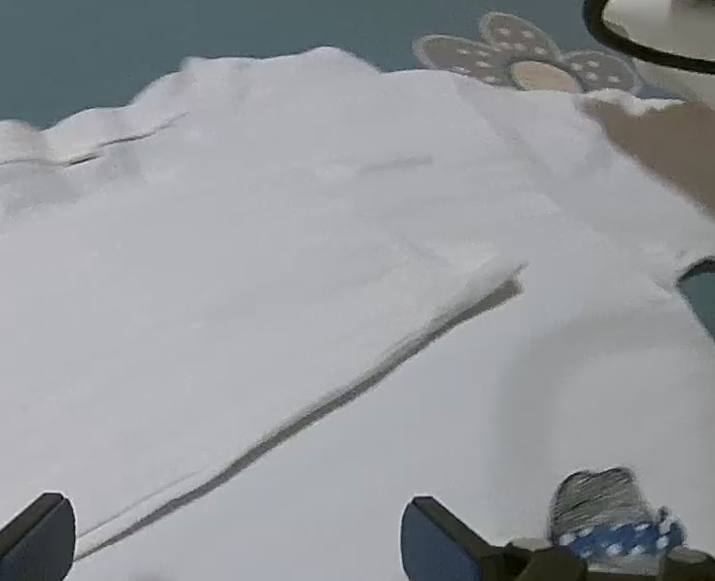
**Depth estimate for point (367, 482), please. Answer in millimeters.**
about 249 mm

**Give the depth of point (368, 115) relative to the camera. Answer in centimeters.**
about 36.2 cm

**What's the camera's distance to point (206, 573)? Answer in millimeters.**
about 216 mm

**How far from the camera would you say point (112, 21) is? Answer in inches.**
about 14.8 in

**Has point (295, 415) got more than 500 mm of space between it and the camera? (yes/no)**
no

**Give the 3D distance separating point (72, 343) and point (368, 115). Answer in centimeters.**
about 18.9 cm

